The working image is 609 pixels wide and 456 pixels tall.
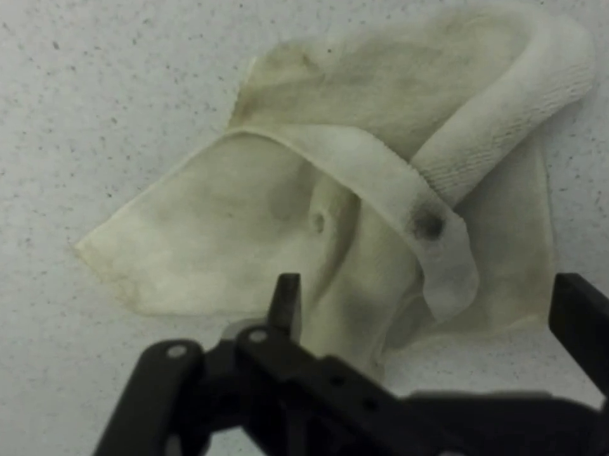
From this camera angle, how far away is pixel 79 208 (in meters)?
0.236

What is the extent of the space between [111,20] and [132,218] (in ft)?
0.299

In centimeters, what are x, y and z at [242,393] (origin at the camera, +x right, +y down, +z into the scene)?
(-1.5, 4.1, 11.6)

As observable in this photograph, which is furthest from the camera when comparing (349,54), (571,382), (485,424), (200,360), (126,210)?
(571,382)

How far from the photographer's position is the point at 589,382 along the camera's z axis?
28.5 cm

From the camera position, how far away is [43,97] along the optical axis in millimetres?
209

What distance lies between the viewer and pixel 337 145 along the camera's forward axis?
18.7 cm

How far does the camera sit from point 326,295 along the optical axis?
22.1 cm

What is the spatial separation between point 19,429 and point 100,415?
5.8 centimetres

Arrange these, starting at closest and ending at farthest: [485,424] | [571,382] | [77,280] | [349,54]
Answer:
[485,424] → [349,54] → [77,280] → [571,382]

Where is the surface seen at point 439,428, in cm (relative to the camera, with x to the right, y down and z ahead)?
(2.2, 3.3, 7.5)

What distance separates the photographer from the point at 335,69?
0.647ft

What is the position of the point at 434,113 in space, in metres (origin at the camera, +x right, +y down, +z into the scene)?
(0.058, -0.051, 0.205)

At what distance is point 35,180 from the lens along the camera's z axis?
229mm

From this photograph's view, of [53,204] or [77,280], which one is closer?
[53,204]

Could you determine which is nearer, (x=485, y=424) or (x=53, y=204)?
(x=485, y=424)

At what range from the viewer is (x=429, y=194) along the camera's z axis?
17.6 centimetres

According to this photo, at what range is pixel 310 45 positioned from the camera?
193 millimetres

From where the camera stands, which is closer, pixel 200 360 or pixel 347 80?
pixel 200 360

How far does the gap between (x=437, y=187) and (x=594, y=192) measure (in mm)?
92

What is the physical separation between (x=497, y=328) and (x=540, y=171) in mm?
96

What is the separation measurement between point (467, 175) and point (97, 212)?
176 mm

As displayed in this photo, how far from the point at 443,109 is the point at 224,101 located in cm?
9.7
